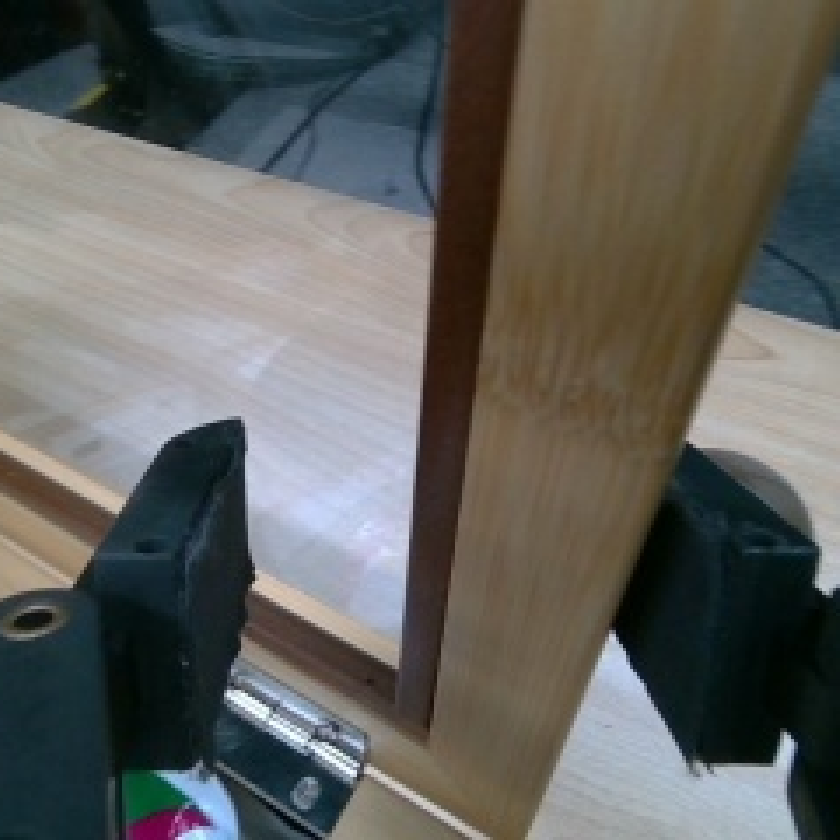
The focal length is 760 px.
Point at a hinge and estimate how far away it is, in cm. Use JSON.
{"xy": [295, 750], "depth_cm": 13.4}
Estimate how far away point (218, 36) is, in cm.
165.0
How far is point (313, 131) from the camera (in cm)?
146.3
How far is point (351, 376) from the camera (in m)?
0.272
